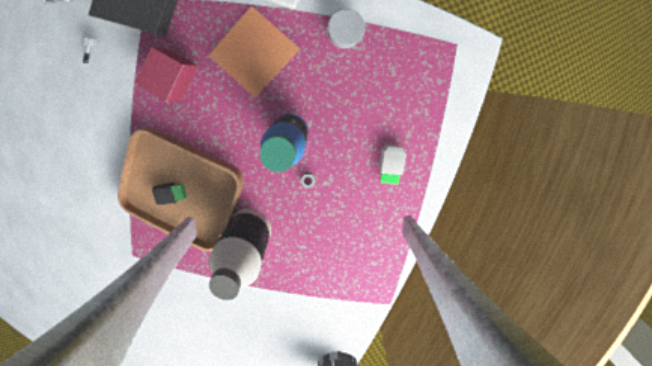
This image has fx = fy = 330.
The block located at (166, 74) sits 0.267 m from the gripper's fingertips.
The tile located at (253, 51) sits 0.272 m from the gripper's fingertips.
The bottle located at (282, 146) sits 0.132 m from the gripper's fingertips.
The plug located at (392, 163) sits 0.251 m from the gripper's fingertips.
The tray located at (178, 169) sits 0.303 m from the gripper's fingertips.
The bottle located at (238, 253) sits 0.193 m from the gripper's fingertips.
